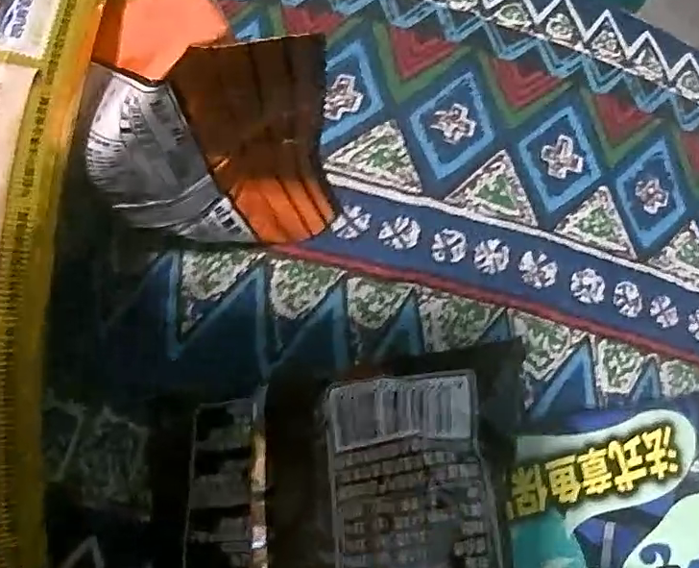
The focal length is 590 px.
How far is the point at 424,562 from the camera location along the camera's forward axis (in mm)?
95

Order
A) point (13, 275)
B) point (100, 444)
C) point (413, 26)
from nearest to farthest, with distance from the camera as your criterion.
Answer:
point (13, 275), point (100, 444), point (413, 26)

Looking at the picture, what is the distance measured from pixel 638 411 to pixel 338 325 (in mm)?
83

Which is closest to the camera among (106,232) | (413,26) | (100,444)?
(100,444)

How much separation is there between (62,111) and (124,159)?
16mm

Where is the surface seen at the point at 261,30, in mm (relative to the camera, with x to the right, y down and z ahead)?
(-30, -86, 186)

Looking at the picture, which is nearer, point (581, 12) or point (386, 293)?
point (386, 293)

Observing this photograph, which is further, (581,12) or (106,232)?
(581,12)

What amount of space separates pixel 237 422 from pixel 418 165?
0.312ft

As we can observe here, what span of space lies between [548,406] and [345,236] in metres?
0.074

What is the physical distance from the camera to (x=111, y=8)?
108 millimetres

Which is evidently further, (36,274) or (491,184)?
(491,184)

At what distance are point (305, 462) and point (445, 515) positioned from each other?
1.20 inches

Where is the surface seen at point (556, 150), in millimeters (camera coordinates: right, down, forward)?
(66, -46, 183)

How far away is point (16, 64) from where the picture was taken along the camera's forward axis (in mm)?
88

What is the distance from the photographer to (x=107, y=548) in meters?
0.128

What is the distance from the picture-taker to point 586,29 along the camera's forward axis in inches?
7.41

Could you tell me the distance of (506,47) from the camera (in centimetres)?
18.7

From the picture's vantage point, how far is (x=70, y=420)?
14.0 centimetres

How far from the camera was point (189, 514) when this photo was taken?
0.383 feet

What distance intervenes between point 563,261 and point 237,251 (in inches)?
3.75

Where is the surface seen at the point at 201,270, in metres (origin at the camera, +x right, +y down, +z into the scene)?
(-0.041, -0.005, 0.162)

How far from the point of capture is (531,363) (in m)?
0.159
